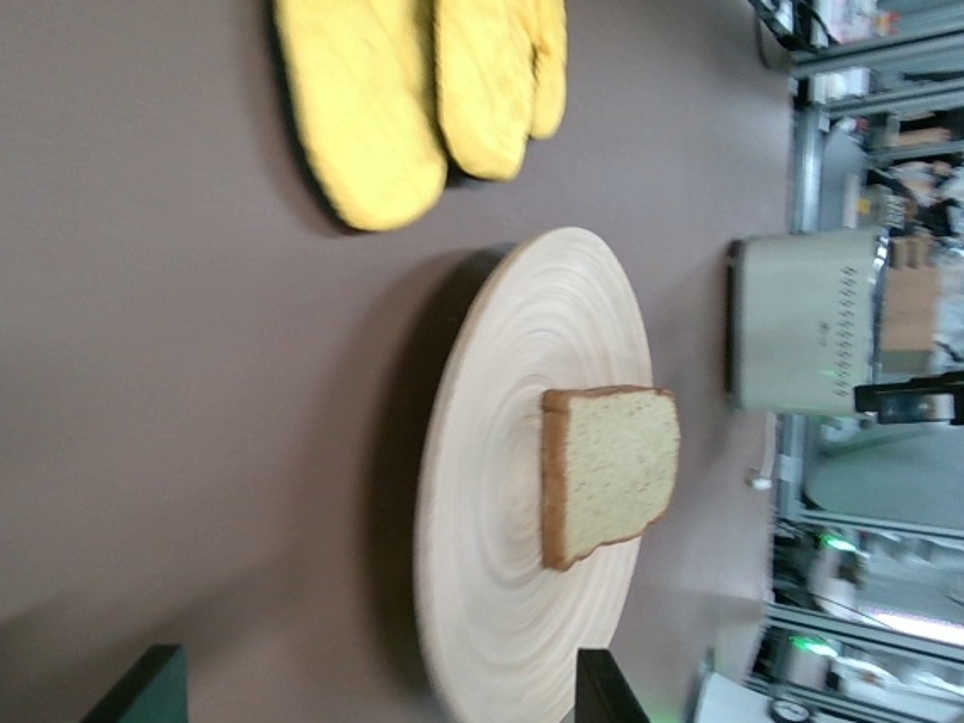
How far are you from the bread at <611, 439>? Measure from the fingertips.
The gap is 29.3 centimeters.
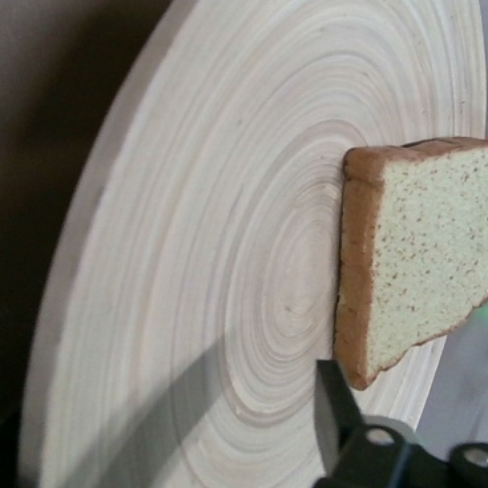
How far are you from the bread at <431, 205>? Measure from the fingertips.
The gap is 14.6 centimeters.
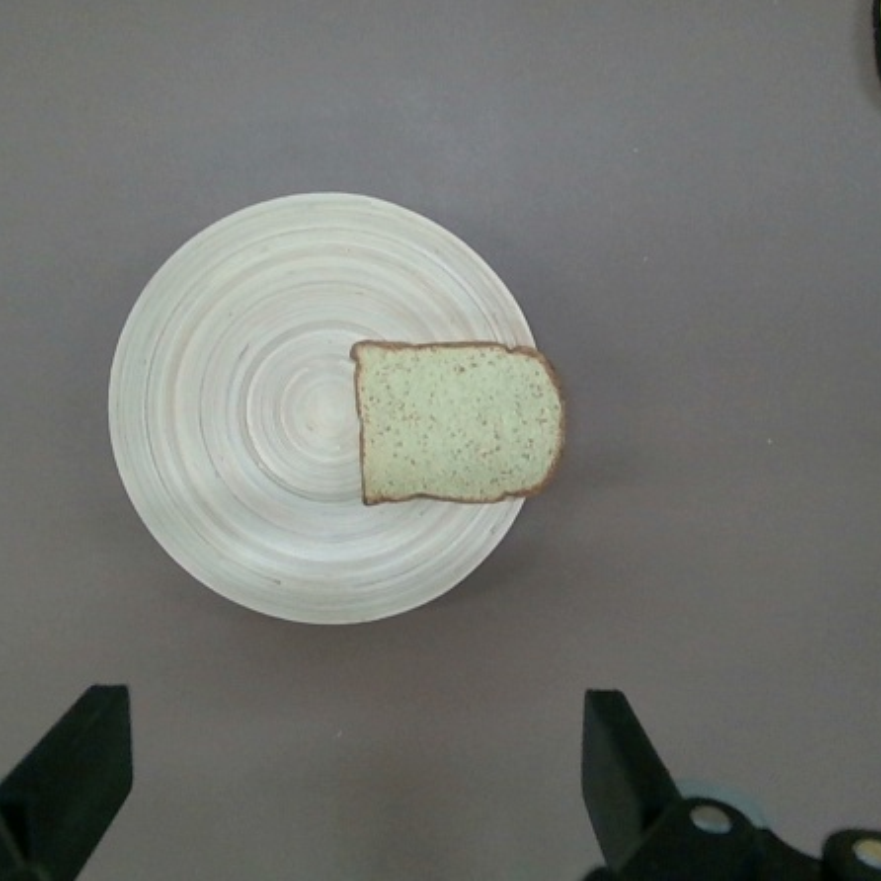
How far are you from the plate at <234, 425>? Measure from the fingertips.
The gap is 40.9 centimeters.
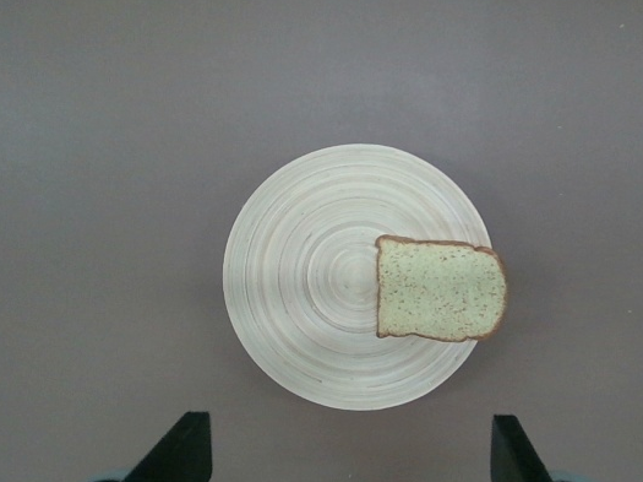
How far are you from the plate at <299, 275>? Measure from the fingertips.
The gap is 39.6 centimeters.
